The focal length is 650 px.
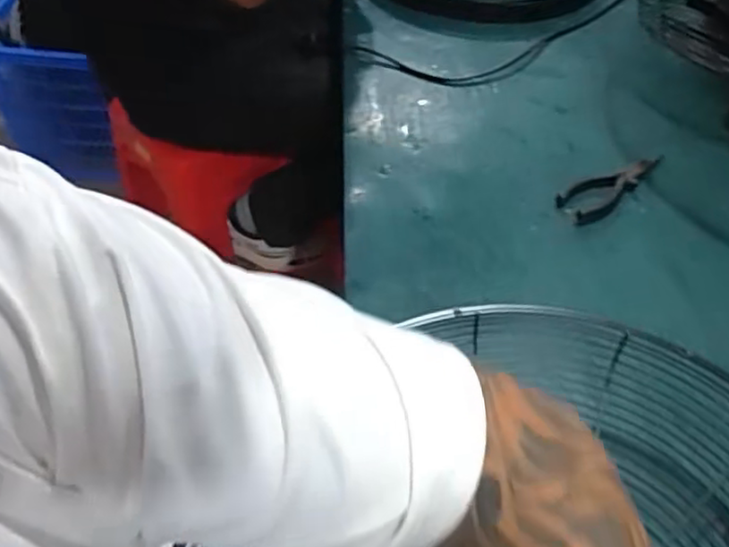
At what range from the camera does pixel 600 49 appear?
86.0 cm

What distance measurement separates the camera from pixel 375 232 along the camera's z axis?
0.691 metres

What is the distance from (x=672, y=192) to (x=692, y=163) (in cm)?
5.9

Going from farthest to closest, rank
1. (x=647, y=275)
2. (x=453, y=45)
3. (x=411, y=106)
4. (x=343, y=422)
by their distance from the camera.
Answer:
(x=453, y=45) > (x=411, y=106) > (x=647, y=275) > (x=343, y=422)

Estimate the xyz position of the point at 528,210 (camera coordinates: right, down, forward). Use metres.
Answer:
(0.176, -0.068, 0.685)

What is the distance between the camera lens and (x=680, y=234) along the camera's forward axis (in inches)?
26.36

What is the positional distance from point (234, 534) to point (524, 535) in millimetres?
110

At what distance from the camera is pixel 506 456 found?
10.71 inches

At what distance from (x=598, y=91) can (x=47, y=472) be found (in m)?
0.764

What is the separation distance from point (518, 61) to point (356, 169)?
29.8 centimetres

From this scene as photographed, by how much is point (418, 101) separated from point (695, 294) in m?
0.384

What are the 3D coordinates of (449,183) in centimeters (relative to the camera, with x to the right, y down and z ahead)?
(9.5, -10.1, 71.6)

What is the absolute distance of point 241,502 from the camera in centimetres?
25.8

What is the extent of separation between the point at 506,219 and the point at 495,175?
0.068 m

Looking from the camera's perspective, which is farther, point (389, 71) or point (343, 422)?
point (389, 71)

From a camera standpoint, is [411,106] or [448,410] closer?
[448,410]

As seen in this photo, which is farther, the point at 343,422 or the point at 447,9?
the point at 447,9

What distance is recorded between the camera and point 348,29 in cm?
87.4

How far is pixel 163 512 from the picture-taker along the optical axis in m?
0.263

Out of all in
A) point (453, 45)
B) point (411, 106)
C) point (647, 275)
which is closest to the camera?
point (647, 275)

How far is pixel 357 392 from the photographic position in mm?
261

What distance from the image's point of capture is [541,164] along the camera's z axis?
0.725 m

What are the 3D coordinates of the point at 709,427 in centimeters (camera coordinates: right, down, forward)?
(25.0, 10.9, 47.3)
